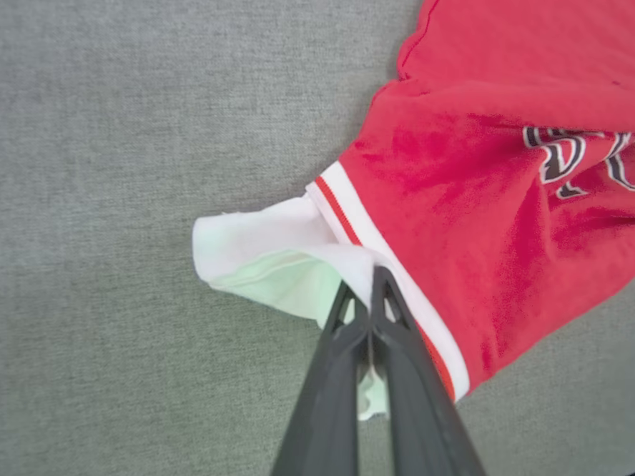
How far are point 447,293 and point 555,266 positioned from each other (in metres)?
0.053

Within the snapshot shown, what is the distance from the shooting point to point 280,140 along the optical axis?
0.503ft

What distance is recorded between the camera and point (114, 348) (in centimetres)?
14.9

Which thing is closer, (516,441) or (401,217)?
(401,217)

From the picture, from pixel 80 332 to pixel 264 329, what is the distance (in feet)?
0.225

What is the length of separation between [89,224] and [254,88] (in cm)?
8.4

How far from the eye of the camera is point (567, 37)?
0.157 meters

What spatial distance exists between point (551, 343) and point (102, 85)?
23.8 centimetres

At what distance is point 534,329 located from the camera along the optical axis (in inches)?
5.26

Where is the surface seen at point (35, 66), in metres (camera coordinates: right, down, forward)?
(-0.112, -0.069, 0.150)

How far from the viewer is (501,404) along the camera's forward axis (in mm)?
167

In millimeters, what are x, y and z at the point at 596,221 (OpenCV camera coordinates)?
(133, -8, 149)

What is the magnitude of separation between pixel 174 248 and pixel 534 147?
0.524 ft

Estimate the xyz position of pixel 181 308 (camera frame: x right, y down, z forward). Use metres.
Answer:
(-0.054, 0.028, 0.150)

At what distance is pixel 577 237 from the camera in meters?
0.145

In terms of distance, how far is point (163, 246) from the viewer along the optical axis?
0.489 feet

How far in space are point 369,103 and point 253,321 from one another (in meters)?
0.108

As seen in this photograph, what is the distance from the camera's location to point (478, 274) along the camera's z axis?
131 mm

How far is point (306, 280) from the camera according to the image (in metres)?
0.126
